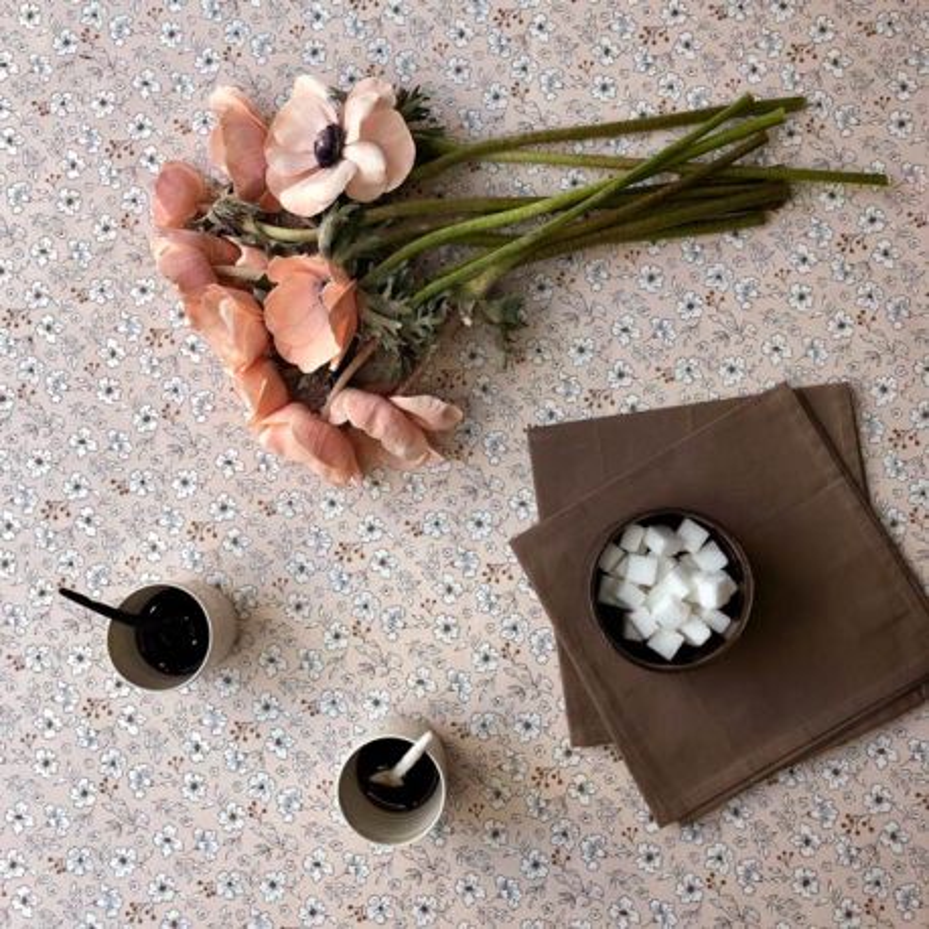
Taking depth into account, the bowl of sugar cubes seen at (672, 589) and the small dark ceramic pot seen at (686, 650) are 4 cm apart.
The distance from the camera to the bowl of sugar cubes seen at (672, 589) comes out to 102 cm.
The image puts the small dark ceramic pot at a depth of 103 cm.
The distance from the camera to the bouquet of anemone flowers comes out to 105 cm.
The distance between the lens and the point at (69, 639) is 110 cm.
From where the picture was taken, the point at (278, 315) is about 103 cm away.
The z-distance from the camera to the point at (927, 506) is 106 cm.
